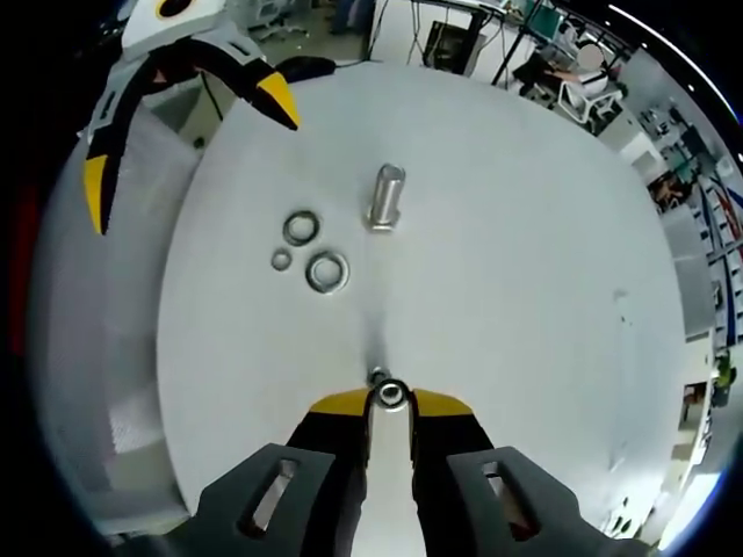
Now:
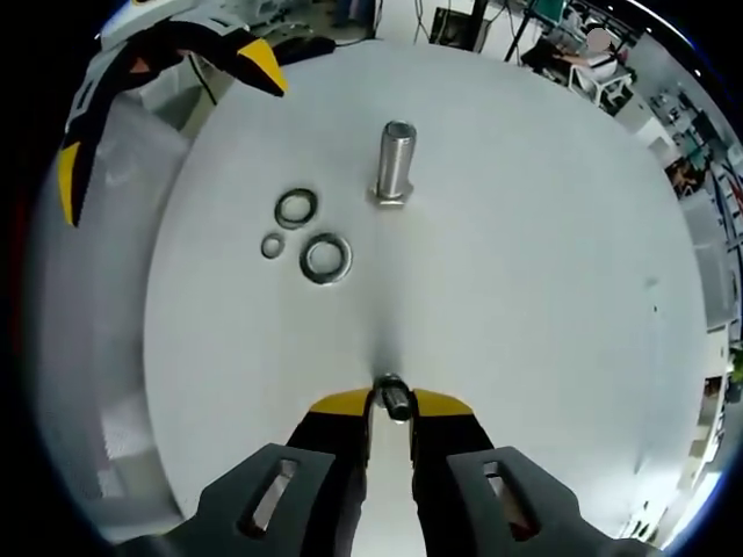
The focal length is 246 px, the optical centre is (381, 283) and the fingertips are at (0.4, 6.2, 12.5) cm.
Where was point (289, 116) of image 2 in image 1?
[295, 142]
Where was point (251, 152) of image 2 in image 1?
[259, 173]
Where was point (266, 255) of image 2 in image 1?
[275, 267]
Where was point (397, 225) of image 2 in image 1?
[388, 246]
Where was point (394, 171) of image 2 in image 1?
[385, 204]
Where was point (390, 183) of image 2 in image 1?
[382, 213]
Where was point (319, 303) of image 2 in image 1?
[320, 311]
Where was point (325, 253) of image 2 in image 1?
[327, 268]
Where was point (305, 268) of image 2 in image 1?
[310, 280]
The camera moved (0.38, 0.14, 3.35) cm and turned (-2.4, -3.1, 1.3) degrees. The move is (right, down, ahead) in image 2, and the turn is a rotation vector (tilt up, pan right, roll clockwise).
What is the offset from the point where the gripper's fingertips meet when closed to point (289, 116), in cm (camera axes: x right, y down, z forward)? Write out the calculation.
In image 1: (295, 142)
Lens distortion: too large to triangulate
Estimated depth ≈ 20.0 cm
Right of the camera ≈ -9.6 cm
Down from the camera ≈ -17.4 cm
From the fingertips = (right, down, depth) - fingertips = (-9.6, -17.4, 20.0) - (0.4, 6.2, 12.5) = (-10.0, -23.6, 7.5) cm
Would the fingertips close on that exact spot? no
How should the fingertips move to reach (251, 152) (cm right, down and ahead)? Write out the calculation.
In image 1: (259, 173)
Lens distortion: too large to triangulate
Estimated depth ≈ 18.6 cm
Right of the camera ≈ -12.4 cm
Down from the camera ≈ -12.5 cm
From the fingertips = (right, down, depth) - fingertips = (-12.4, -12.5, 18.6) - (0.4, 6.2, 12.5) = (-12.8, -18.7, 6.1) cm
Would the fingertips close on that exact spot? no
